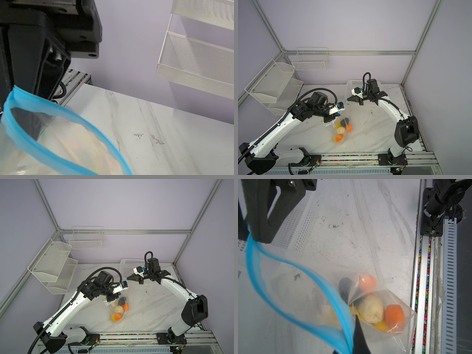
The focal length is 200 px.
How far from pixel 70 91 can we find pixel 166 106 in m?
0.33

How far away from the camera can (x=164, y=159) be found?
1.626 ft

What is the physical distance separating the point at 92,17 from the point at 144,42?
53.0cm

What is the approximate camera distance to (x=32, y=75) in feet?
0.48

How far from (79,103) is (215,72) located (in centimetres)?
44.4

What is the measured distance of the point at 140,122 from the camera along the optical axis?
606 mm

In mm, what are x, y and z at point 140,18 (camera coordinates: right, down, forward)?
(75, -199, 636)

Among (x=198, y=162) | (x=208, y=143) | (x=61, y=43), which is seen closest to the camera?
(x=61, y=43)

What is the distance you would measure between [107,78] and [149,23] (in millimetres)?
242

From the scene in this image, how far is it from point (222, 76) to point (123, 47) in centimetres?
33.9

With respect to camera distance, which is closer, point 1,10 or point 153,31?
point 1,10

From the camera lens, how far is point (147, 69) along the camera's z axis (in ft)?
2.29

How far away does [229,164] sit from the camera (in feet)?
1.64

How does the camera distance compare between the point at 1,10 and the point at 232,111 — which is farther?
the point at 232,111

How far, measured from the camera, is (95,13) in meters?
0.16

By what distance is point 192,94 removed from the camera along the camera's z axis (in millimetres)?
689

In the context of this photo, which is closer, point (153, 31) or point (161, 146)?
point (161, 146)

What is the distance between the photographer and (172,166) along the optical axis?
481mm

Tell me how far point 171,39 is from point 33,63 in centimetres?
53.2

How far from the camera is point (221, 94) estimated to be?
20.61 inches

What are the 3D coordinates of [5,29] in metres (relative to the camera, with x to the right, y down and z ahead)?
(-0.070, -0.034, 0.147)

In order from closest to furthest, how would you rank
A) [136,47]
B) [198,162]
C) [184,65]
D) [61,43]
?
1. [61,43]
2. [198,162]
3. [184,65]
4. [136,47]

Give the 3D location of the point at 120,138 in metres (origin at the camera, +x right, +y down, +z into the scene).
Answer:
(0.012, 0.133, 0.542)
